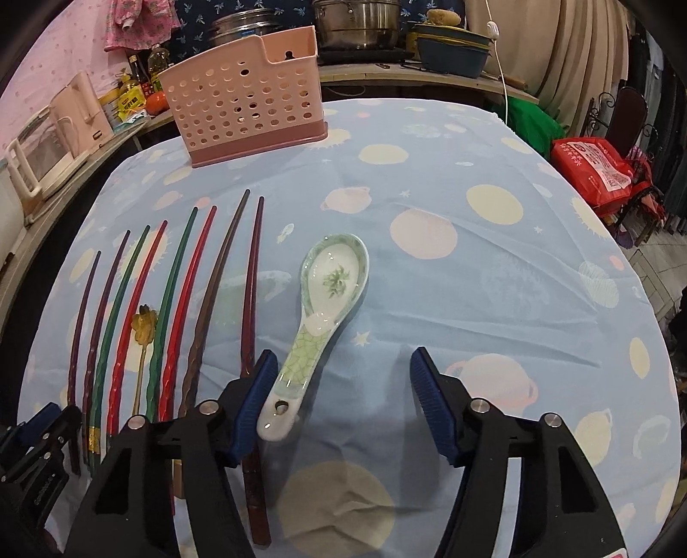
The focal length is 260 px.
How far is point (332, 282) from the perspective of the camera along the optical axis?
148mm

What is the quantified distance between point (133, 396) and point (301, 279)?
5.37 inches

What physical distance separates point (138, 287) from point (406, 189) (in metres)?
0.233

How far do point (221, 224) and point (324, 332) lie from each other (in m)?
0.140

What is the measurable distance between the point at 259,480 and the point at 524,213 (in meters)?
0.257

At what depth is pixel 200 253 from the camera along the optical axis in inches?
7.10

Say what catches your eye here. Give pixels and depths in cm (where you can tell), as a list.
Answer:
- red bag (597, 168)
- pink perforated utensil holder (244, 102): 22.3 cm

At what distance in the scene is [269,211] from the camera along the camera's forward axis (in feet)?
0.658

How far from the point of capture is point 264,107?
233mm

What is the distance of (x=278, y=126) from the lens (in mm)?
255

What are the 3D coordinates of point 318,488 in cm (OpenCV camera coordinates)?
(-1.2, 8.7, 9.2)

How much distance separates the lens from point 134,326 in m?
0.145

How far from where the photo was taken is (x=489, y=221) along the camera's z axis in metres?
0.176

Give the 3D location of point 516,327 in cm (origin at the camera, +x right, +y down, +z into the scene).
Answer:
(9.6, 2.2, 12.7)

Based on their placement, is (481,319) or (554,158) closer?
(481,319)

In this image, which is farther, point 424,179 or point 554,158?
point 554,158

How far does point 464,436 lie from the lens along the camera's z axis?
64 millimetres

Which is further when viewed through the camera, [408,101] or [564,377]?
[408,101]
